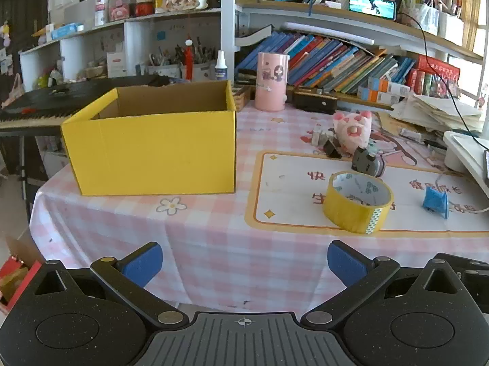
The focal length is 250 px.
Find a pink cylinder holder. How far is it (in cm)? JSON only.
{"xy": [272, 81], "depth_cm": 62.8}
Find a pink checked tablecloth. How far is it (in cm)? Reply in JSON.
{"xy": [210, 230], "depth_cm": 29.0}
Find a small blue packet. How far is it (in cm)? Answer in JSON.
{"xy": [435, 201], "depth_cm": 31.1}
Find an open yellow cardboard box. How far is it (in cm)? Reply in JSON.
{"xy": [152, 149], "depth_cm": 29.8}
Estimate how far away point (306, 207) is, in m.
0.330
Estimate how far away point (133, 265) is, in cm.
9.9
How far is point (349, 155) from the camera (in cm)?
46.1
